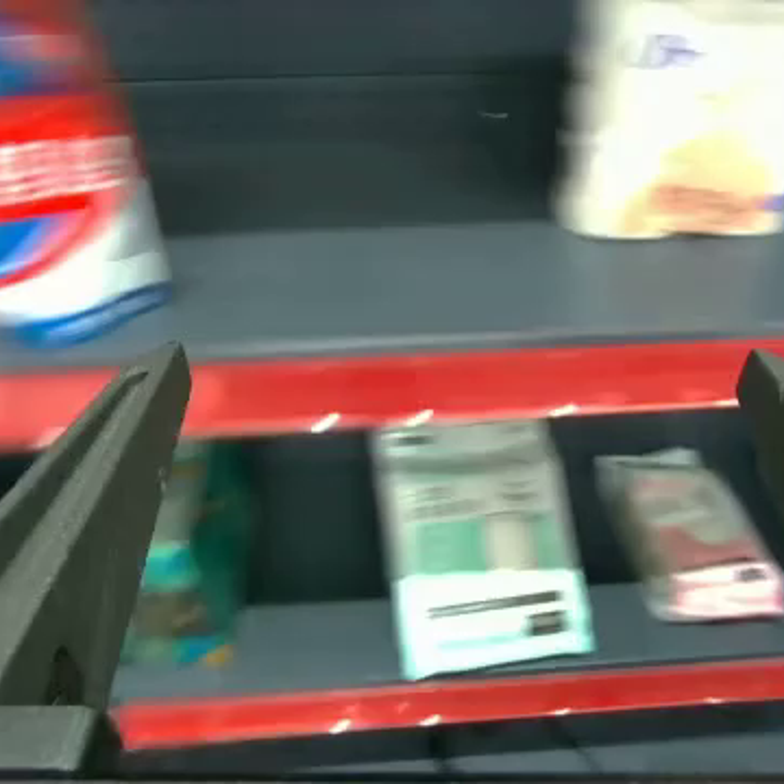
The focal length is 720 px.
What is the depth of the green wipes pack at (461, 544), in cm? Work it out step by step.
Real size ≈ 17.9 cm
Endpoints: (388, 556), (568, 528)
Size in pixels = √((568 - 388)² + (556 - 528)²) = 182 px
Distance from the camera = focal length · real size / size in pixels = 720 · 17.9 / 182 = 70.8 cm
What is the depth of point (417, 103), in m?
0.613
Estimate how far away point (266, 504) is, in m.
0.826
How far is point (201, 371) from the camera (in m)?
0.397
